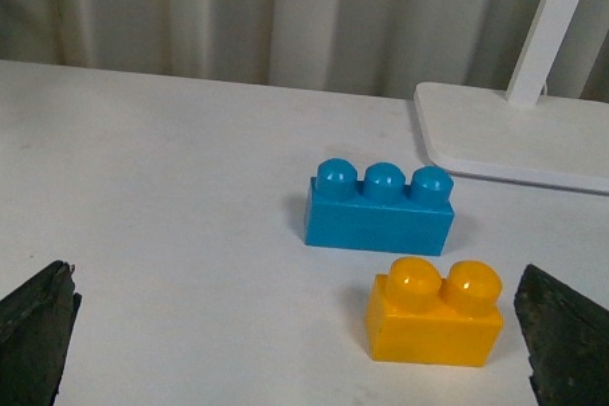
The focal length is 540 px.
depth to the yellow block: 28.4 centimeters
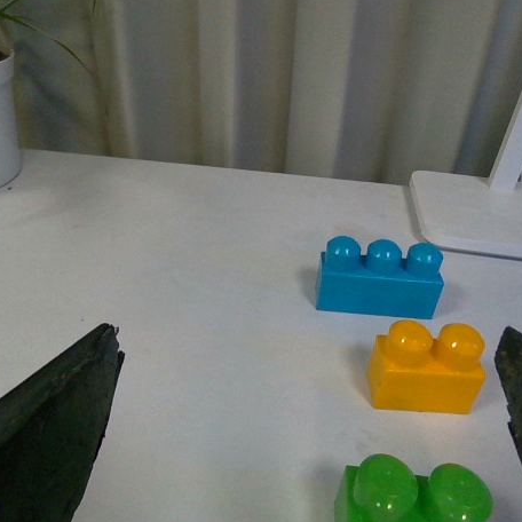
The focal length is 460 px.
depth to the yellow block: 28.5 centimeters
